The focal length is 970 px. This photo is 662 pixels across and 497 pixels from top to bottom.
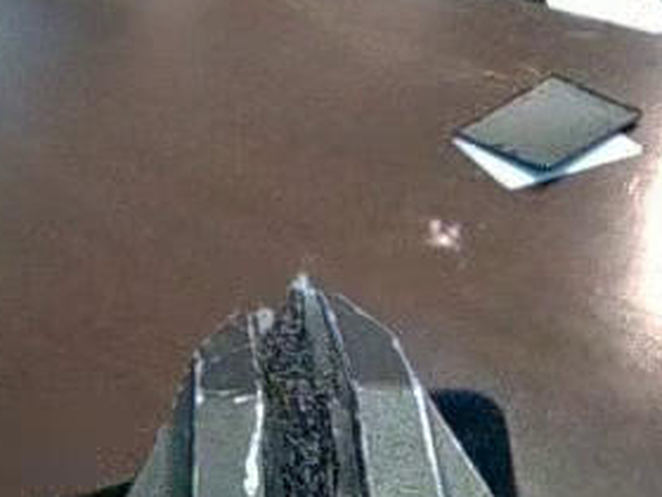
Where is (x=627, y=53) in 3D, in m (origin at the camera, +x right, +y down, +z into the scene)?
(0.167, -0.112, 0.580)

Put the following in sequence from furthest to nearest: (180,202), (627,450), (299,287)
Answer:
(180,202) > (627,450) > (299,287)

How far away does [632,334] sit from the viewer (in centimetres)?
39.6

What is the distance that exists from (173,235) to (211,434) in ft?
1.14

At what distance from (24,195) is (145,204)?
0.06 m

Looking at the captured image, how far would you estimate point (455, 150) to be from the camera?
0.49 metres

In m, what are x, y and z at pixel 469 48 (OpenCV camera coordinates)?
(0.079, -0.118, 0.581)

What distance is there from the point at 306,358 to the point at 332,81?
46.1cm

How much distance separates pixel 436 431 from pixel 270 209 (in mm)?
366

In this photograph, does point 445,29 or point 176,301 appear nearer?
point 176,301

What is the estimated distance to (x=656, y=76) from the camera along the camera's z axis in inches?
21.97

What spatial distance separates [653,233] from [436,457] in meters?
0.39

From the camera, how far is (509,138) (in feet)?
1.64

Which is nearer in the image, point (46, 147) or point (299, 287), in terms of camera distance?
point (299, 287)

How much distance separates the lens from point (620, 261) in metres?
0.43

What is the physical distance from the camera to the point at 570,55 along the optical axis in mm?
575

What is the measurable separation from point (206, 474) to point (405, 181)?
39.8 cm

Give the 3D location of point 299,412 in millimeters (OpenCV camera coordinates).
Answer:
(-3, 15, 89)

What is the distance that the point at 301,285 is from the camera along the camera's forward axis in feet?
0.36

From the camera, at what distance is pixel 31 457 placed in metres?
0.32

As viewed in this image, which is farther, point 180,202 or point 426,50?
point 426,50

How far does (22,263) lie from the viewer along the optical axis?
40.4cm

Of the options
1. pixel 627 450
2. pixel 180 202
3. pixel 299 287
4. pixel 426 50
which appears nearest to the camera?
pixel 299 287
